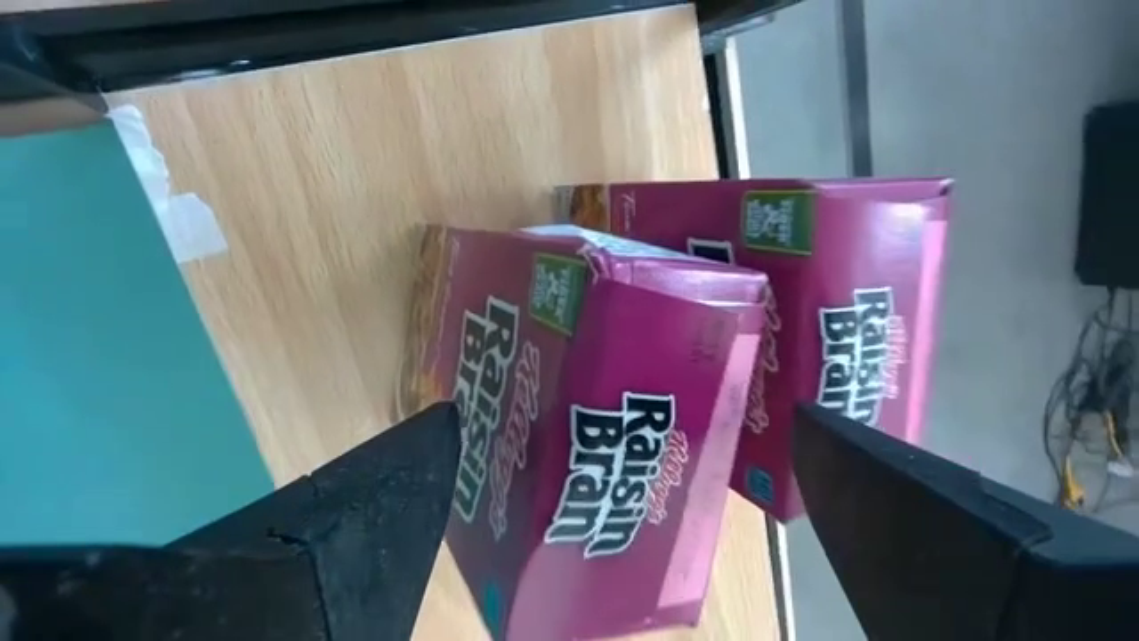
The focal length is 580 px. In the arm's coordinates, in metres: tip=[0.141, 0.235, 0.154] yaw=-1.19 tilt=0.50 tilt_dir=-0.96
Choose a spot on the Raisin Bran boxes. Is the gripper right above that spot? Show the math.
Raisin Bran boxes: pixel (668, 419)
Spot straight below the gripper: (627, 426)
Gap right in the image ~ 0.000 m
Gap up in the image ~ 0.005 m
Image right, in the arm's axes = (cos(yaw), sin(yaw)) = (cos(-1.19), sin(-1.19)) = (0.372, -0.928)
Image up, in the arm's axes = (-sin(yaw), cos(yaw)) = (0.928, 0.372)
Move = gap right * image right + gap up * image up = 0.000 * (0.372, -0.928) + 0.005 * (0.928, 0.372) = (0.005, 0.002) m
New position = tip + move = (0.141, 0.235) + (0.005, 0.002) = (0.146, 0.237) m
Distance to move = sqrt(0.005**2 + 0.002**2) = 0.005 m
Lined up (within 0.02 m)? 0.005 < 0.02, so yes
